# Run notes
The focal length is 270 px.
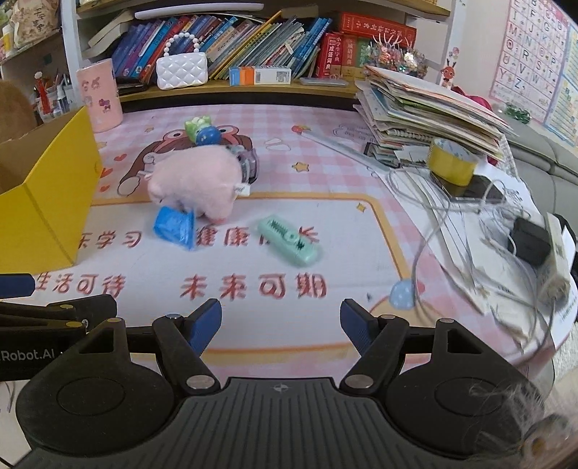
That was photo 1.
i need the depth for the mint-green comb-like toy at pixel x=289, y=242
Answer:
Close to 269 mm.
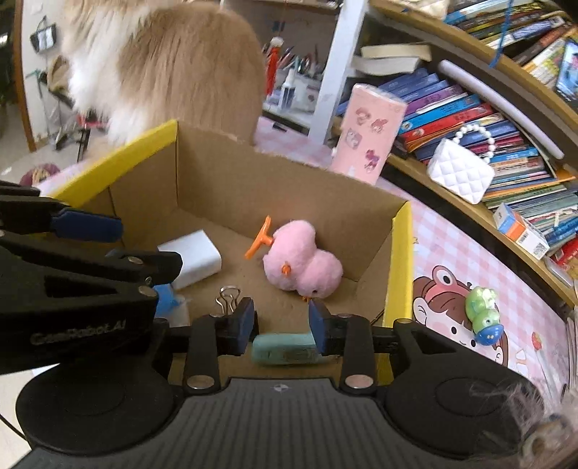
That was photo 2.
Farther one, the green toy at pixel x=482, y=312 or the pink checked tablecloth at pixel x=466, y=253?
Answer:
The pink checked tablecloth, by depth.
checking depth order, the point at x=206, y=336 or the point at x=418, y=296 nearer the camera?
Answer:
That's the point at x=206, y=336.
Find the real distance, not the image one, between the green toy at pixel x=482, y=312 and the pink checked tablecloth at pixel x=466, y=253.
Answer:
I'd say 163 mm.
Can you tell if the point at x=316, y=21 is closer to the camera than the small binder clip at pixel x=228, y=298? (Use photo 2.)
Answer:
no
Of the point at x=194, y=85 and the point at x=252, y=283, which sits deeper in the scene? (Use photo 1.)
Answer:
I think the point at x=194, y=85.
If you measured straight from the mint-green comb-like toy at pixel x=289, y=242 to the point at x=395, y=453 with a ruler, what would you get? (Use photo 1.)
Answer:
About 238 mm apart.
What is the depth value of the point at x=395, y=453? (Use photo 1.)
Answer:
Estimated at 34 mm.
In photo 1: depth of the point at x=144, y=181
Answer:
358 mm.
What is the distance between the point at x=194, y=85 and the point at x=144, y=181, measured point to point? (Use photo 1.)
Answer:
That's roughly 358 mm.
